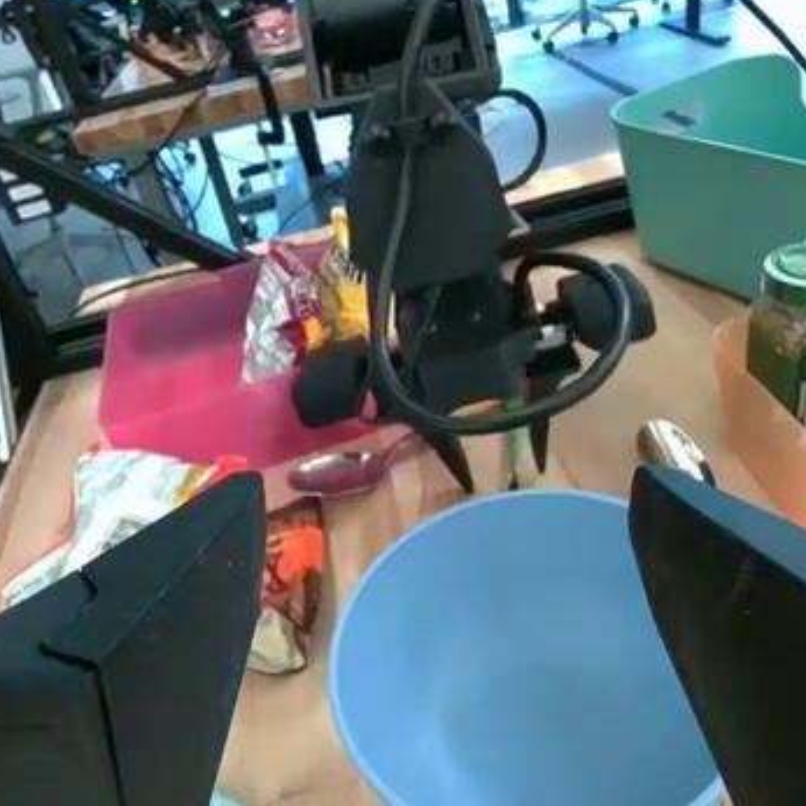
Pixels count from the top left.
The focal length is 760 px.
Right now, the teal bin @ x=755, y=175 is 44 centimetres from the gripper tips.
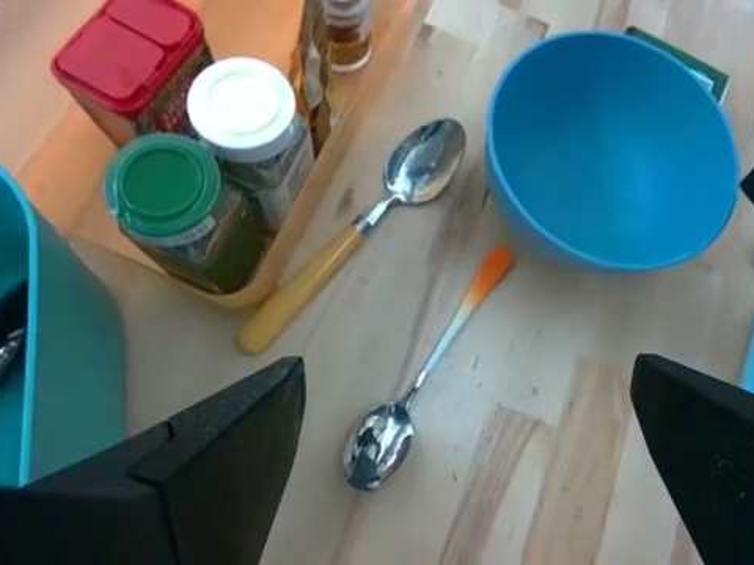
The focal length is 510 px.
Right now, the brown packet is 21 centimetres from the gripper tips.
